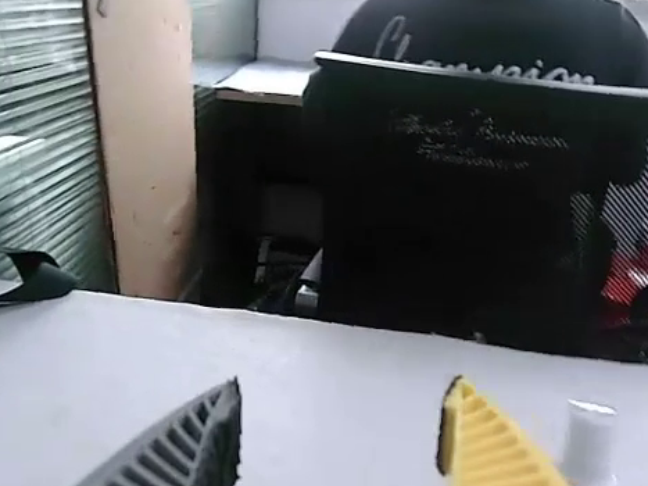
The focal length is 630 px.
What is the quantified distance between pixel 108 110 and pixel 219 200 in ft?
2.358

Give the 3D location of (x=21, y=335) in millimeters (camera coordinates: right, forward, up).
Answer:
(-243, 488, -74)

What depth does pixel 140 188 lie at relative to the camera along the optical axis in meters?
1.180

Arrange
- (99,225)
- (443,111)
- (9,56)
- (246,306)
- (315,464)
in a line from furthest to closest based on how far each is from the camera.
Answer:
(246,306) > (99,225) > (9,56) > (443,111) > (315,464)

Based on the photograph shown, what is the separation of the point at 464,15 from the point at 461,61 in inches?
2.53

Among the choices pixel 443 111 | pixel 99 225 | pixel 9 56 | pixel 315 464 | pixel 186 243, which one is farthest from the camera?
pixel 186 243

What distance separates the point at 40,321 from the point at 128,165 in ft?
2.149

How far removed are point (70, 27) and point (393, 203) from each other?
62.6 cm

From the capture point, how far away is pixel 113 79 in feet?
3.431

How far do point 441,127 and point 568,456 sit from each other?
40.7 cm

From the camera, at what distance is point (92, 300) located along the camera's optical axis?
546mm

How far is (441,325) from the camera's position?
0.711 m

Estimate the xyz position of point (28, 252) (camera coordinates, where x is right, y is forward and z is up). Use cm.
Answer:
(-27.9, 57.8, -0.8)

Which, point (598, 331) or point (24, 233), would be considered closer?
point (598, 331)

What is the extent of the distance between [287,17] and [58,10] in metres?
1.215

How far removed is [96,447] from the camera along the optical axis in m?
0.385

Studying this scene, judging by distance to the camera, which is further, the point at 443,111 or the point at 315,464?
the point at 443,111

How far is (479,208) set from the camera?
0.636m

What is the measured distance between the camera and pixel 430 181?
0.628 metres

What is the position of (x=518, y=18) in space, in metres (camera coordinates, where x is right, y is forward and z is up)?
(0.258, 0.865, 0.299)

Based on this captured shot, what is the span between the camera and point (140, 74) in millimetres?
1155

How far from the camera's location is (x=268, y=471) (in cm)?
38.1

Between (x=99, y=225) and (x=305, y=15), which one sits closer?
(x=99, y=225)
